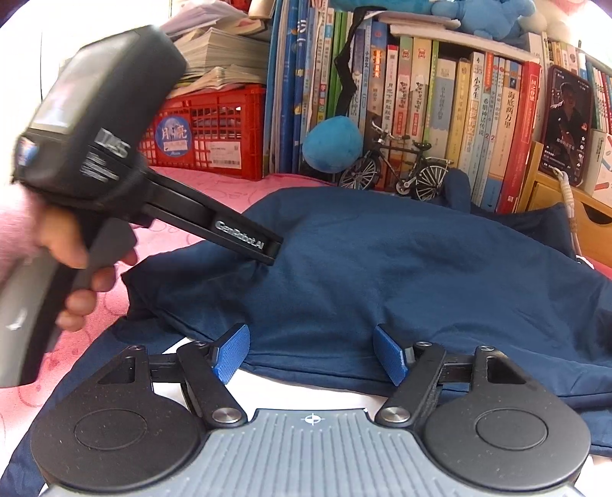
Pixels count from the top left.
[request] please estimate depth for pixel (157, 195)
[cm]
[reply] About 11.3 centimeters
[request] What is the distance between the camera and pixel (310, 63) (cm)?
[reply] About 30.4 centimeters
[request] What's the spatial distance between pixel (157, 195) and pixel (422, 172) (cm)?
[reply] About 32.1 centimeters
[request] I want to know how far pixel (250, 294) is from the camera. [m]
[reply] About 0.164 meters
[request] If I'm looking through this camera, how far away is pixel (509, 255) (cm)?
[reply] About 19.2 centimeters
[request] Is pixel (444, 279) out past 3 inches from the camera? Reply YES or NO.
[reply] YES
